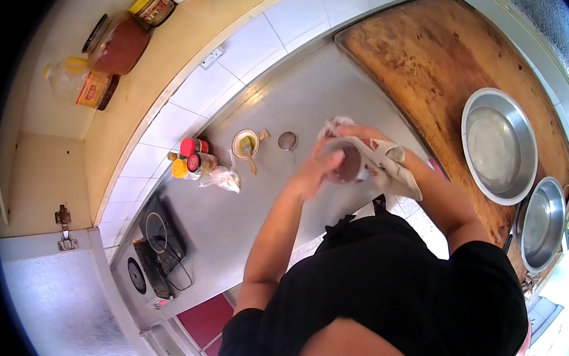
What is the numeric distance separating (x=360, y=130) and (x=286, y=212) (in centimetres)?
19.9

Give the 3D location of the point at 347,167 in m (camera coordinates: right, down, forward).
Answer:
(0.131, -0.022, 0.421)

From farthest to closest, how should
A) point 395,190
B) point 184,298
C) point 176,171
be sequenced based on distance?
point 184,298
point 176,171
point 395,190

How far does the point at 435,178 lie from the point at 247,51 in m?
0.64

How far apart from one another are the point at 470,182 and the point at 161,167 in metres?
1.22

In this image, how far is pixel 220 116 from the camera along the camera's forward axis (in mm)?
787

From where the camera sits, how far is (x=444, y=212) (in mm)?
278

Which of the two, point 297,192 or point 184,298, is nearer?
point 297,192

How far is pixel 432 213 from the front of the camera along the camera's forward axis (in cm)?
30.6

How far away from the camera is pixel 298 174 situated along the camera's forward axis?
0.36 m

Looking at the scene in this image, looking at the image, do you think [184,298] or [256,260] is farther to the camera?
[184,298]

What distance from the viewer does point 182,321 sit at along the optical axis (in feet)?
3.24

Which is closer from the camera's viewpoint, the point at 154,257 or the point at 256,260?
the point at 256,260

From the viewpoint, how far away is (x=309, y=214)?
27.42 inches

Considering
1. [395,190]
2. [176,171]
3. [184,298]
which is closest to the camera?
[395,190]

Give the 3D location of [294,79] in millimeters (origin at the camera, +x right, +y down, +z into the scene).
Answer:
(28, -375, 717)

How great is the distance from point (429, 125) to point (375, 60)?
29.5 cm

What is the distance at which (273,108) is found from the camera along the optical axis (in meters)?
0.74

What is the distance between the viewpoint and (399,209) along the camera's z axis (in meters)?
1.25

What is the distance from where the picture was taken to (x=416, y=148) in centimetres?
56.7

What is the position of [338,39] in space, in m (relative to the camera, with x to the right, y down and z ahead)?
(0.187, -0.539, 0.641)

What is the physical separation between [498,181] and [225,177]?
3.112 ft

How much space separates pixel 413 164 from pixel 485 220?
48.6 centimetres
